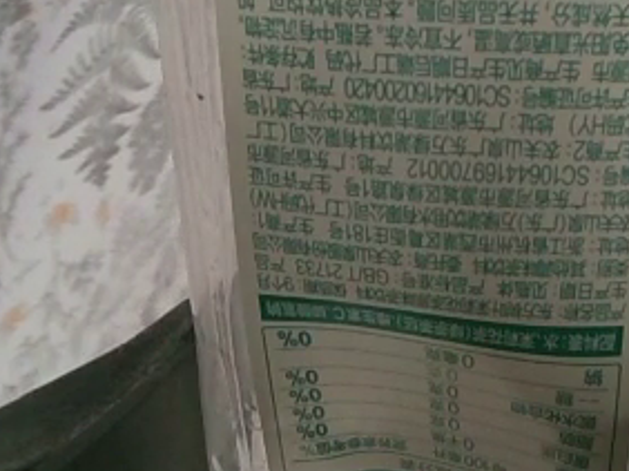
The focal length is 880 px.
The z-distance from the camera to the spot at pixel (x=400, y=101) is 7.6 centimetres.
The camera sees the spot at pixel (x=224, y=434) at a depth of 10.6 centimetres.
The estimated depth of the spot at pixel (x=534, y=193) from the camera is 7.8 centimetres.
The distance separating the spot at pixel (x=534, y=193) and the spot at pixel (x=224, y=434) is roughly 4.9 centimetres.
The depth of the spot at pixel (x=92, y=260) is 54.0 centimetres.
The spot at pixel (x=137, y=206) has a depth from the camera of 56.2 centimetres.
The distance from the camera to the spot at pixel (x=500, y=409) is 9.1 centimetres.
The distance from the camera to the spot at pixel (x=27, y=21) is 39.6 centimetres.
